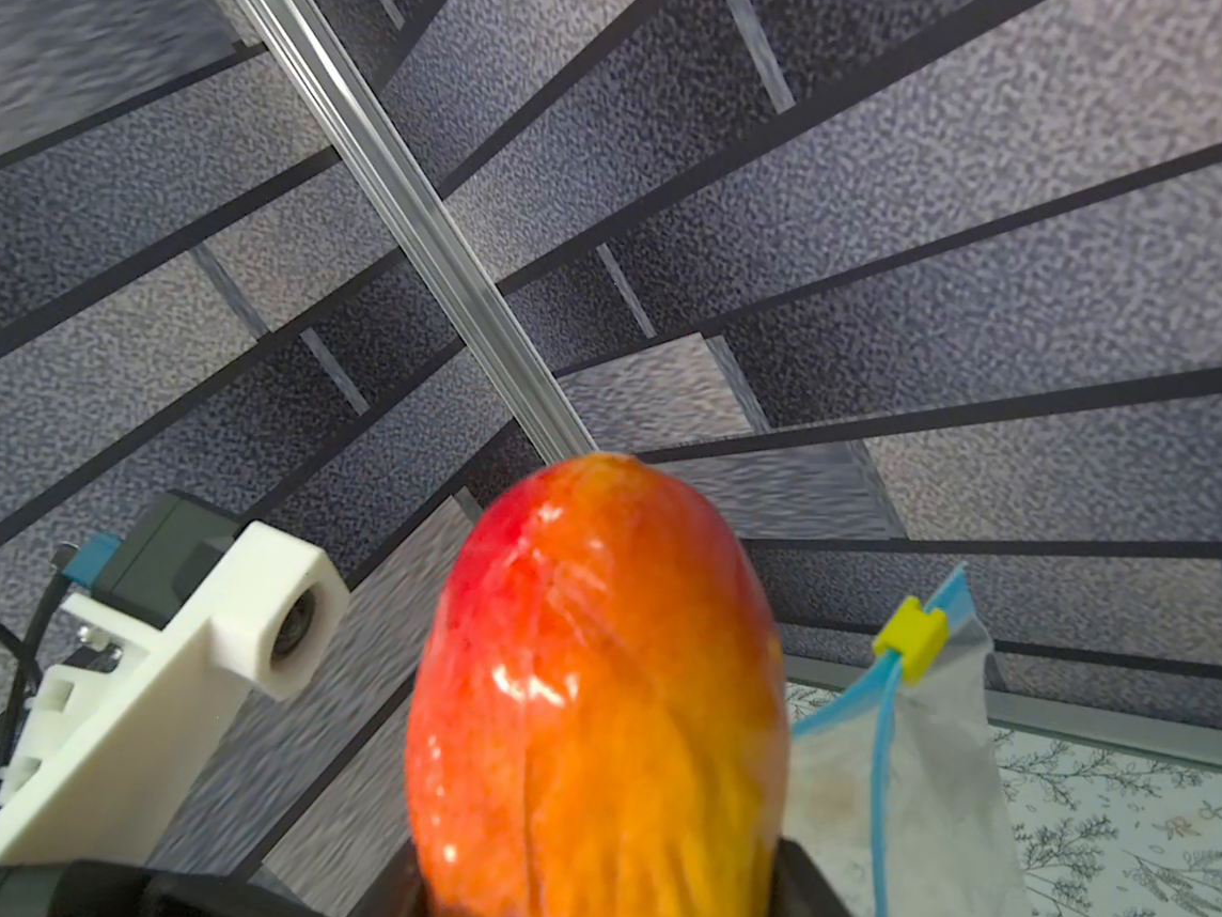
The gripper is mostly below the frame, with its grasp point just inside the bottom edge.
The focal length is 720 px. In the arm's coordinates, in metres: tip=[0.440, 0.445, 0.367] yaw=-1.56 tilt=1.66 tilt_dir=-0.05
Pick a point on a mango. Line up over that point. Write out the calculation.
Mango: pixel (596, 714)
Spot straight below the gripper: (592, 882)
Error right in the image ≈ 0.017 m
Error up in the image ≈ -0.009 m, ignoring height (the point only appears above the landing spot because of the viewpoint)
Image right, in the arm's axes = (cos(yaw), sin(yaw)) = (cos(-1.56), sin(-1.56)) = (0.011, -1.000)
Image up, in the arm's axes = (-sin(yaw), cos(yaw)) = (1.000, 0.011)
Move = error right × image right + error up × image up = 0.017 × (0.011, -1.000) + (-0.009) × (1.000, 0.011) = (-0.009, -0.017) m
New position = tip + move = (0.440, 0.445) + (-0.009, -0.017) = (0.431, 0.428) m
Distance to move = √((-0.009)² + (-0.017)²) = 0.019 m
Lined up already (within 0.02 m)? 0.019 < 0.02, so yes
